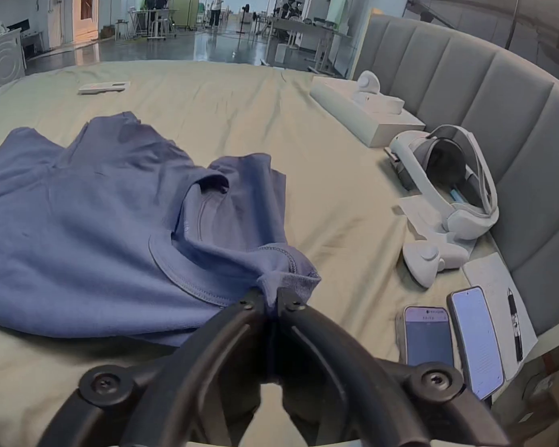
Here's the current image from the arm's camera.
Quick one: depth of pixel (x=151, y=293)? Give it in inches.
5.9
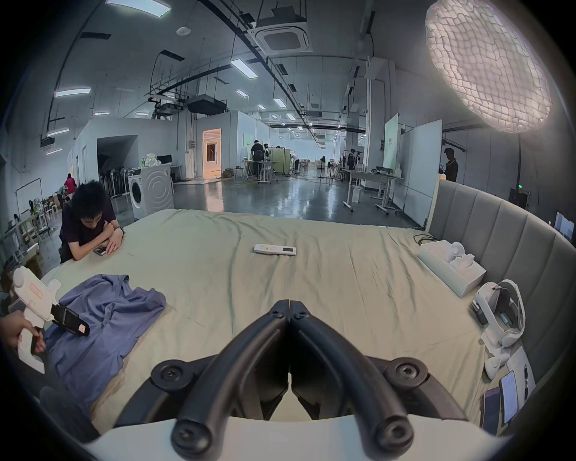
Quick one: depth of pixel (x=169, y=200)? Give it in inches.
93.5
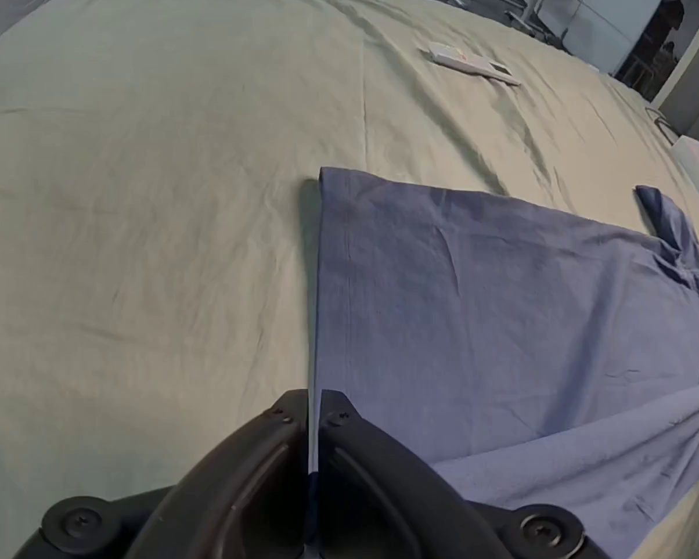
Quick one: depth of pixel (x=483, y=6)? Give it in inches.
95.1
